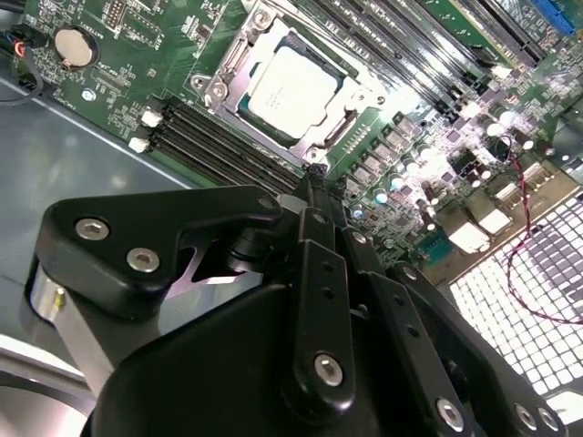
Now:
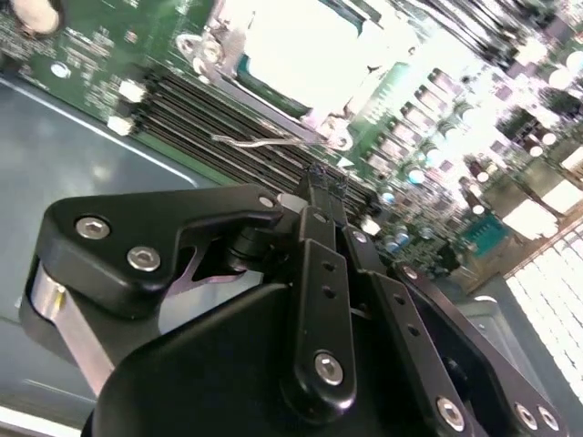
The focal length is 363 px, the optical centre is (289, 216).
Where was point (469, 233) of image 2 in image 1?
[424, 245]
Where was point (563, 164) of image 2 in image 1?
[497, 195]
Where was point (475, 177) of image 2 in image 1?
[429, 200]
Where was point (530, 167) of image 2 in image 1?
[473, 195]
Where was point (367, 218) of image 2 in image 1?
hidden
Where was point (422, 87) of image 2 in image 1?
[388, 128]
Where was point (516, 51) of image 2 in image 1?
[461, 107]
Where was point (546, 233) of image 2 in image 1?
[481, 249]
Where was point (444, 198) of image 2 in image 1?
[404, 215]
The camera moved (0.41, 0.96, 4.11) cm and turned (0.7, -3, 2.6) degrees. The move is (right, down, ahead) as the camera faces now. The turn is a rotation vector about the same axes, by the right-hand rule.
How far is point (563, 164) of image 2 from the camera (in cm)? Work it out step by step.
Same point in image 1: (497, 195)
Lens distortion: small
With the camera's turn undone = (497, 195) rotated by (-0.7, 3, -2.6) degrees = (522, 189)
Parallax in x = 522 − 563 = -41 px
Pixels from centre = 522 − 289 = 233 px
Depth = (focal length × move right − pixels from centre × move ahead) / parallax = (363 × 0.41 − 233 × 4.11) / (-41) = (148.83 − 957.63) / (-41) = -808.8 / (-41) = 19.7 cm
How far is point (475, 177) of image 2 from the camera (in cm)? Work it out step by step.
Same point in image 1: (429, 200)
Lens distortion: small
With the camera's turn undone = (429, 200) rotated by (-0.7, 3, -2.6) degrees = (450, 197)
Parallax in x = 450 − 475 = -25 px
Pixels from centre = 450 − 289 = 161 px
Depth = (focal length × move right − pixels from centre × move ahead) / parallax = (363 × 0.41 − 161 × 4.11) / (-25) = (148.83 − 661.71) / (-25) = -512.88 / (-25) = 20.5 cm
